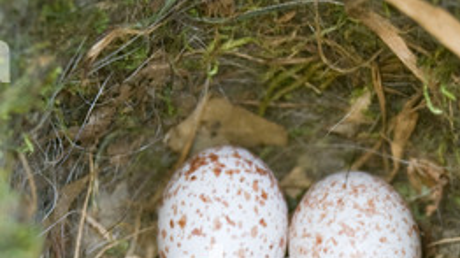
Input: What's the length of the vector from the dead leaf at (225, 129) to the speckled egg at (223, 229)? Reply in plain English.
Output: Approximately 1.4 centimeters.
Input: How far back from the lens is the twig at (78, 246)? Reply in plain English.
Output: About 12.6 centimeters.
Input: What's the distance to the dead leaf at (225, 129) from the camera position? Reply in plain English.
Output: 13.3 centimeters from the camera.
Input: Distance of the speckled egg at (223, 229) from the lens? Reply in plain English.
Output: I'd say 12.3 centimeters.
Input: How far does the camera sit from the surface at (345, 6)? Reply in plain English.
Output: Approximately 12.2 centimeters.
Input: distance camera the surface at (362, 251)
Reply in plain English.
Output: It's about 12.3 centimeters away.
